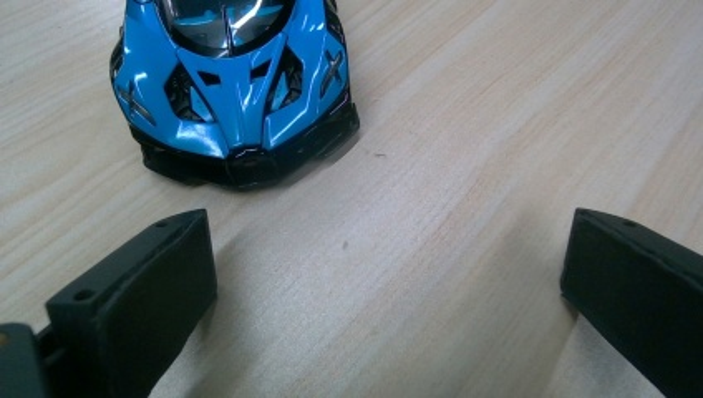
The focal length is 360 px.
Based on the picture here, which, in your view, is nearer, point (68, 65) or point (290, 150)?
point (290, 150)

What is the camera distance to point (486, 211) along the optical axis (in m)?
0.109

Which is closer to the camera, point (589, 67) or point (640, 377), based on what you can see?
point (640, 377)

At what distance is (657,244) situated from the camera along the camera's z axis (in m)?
0.067

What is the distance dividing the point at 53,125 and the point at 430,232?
0.132m

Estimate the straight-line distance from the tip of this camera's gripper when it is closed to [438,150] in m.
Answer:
0.031

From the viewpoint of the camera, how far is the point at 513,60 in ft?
0.451

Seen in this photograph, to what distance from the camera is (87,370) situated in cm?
5.3

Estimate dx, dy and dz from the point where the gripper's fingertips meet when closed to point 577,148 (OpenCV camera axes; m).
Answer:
(0.066, -0.025, 0.006)

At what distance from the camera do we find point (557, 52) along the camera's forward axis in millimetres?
140

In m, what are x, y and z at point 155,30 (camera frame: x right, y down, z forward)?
(-0.059, -0.050, 0.106)

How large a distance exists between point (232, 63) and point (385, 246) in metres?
0.069

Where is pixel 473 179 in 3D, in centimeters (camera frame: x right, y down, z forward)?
(3.9, -0.6, 11.4)

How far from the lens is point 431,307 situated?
0.097 m

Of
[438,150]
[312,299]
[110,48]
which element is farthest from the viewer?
[110,48]

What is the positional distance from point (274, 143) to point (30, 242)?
78mm

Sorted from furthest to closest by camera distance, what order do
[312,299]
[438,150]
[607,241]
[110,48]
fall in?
[110,48] → [438,150] → [312,299] → [607,241]

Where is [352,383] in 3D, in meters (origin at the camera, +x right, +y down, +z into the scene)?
(0.000, 0.046, 0.089)

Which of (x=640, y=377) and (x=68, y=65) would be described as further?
(x=68, y=65)

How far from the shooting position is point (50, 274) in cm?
10.0

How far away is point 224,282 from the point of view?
0.099 metres

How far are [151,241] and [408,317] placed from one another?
2.53 inches

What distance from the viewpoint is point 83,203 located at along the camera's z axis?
4.33 inches

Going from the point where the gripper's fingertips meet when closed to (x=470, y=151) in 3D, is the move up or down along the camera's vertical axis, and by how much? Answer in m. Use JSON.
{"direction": "up", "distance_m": 0.023}

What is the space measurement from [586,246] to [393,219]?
49 millimetres

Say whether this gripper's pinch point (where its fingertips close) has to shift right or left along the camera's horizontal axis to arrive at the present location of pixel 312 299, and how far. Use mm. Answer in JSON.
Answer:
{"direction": "left", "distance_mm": 20}

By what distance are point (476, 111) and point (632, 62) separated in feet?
0.227
